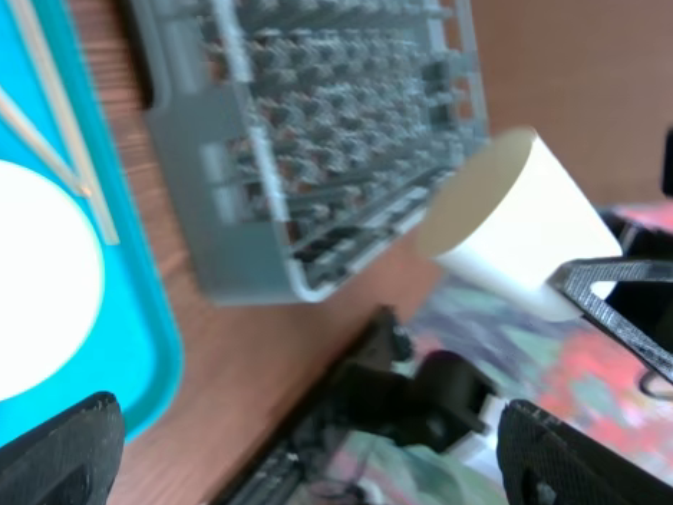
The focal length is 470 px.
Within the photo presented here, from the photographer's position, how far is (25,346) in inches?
9.49

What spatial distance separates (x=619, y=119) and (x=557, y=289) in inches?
25.86

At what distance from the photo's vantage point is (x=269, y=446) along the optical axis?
0.44 m

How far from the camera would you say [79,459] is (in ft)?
0.25

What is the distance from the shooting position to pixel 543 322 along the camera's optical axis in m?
0.96

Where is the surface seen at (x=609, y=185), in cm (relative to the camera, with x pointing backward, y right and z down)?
(-79.1, 45.1, -11.1)

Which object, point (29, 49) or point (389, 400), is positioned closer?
point (29, 49)

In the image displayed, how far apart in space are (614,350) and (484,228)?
0.84 meters

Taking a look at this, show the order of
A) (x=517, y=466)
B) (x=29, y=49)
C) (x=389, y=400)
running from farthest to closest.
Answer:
(x=389, y=400), (x=29, y=49), (x=517, y=466)

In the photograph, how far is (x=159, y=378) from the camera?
1.133 ft

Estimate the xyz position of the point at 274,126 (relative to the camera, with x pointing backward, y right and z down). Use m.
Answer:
(-0.450, -0.061, -0.122)

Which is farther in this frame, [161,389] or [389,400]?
[389,400]

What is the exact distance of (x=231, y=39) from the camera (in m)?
0.29

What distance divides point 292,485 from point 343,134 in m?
0.37

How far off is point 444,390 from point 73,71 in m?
0.38

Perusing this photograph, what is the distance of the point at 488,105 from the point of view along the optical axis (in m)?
0.84

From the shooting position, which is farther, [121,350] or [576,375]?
[576,375]

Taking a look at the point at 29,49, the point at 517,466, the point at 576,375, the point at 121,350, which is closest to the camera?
the point at 517,466

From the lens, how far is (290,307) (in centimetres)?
48.2

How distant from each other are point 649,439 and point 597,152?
54.9 centimetres

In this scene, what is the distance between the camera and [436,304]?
1084 mm

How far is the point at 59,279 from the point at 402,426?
1.035ft

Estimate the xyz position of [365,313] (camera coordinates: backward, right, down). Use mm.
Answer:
(-600, 36, 78)
